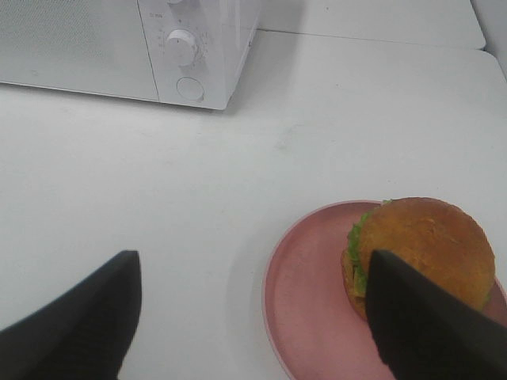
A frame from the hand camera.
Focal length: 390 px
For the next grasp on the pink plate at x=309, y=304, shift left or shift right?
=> Right
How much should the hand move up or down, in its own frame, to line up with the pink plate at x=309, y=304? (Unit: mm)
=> Down: 172mm
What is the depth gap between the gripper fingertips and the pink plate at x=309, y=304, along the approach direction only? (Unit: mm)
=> Around 199mm
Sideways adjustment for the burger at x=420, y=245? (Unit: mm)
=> Right: 118mm
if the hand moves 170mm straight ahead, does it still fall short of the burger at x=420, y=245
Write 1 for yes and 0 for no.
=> 0
